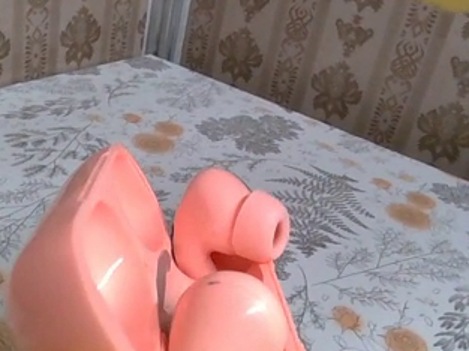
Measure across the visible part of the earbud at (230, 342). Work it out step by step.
Real size ≈ 1.5 cm
Edge pixels: (168, 342), (285, 342)
Size in pixels = 285 - 168 = 117 px
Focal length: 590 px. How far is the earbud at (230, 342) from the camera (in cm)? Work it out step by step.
Distance from the camera = focal length × real size / size in pixels = 590 × 1.5 / 117 = 7.6 cm
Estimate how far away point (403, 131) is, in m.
0.69
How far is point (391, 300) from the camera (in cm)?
39.8
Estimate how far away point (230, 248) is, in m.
0.10
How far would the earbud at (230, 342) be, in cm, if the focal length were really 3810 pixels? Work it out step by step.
Distance from the camera = focal length × real size / size in pixels = 3810 × 1.5 / 117 = 48.8 cm
